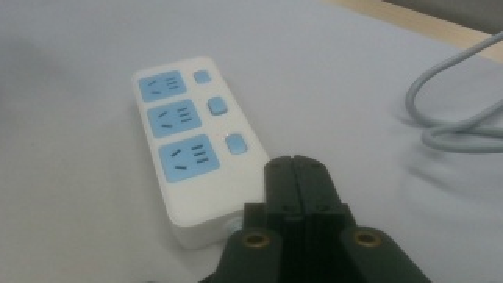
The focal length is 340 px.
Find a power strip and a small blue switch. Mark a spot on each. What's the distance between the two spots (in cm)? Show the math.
Power strip: pixel (210, 158), depth ≈ 22.0 cm
Small blue switch: pixel (236, 143), depth ≈ 22.9 cm
Difference across the image ≈ 2.0 cm
Depth difference = 22.9 − 22.0 = 0.9 cm
Total distance = √(difference across the image² + depth difference²) = √(2.0² + 0.9²) = 2.2 cm
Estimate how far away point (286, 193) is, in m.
0.09
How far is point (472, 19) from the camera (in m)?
1.61
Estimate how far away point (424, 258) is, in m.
0.21
